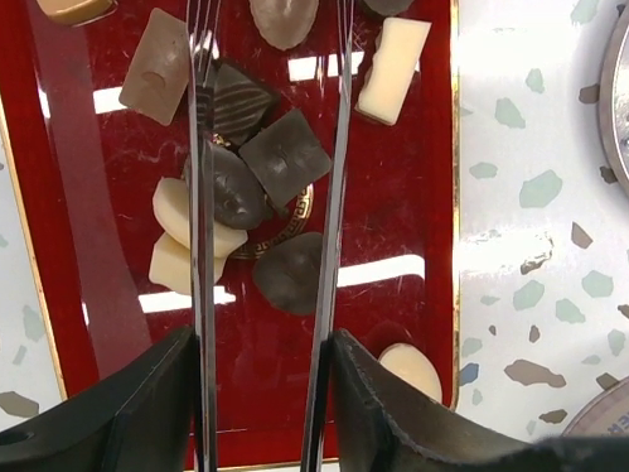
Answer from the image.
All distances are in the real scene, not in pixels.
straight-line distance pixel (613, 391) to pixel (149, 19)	0.257 meters
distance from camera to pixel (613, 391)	0.235 meters
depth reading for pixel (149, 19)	0.171 meters
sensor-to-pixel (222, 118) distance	0.181 meters
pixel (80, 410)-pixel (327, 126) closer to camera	Pixel (80, 410)
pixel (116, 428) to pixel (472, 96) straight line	0.183 meters
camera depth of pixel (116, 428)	0.073 meters
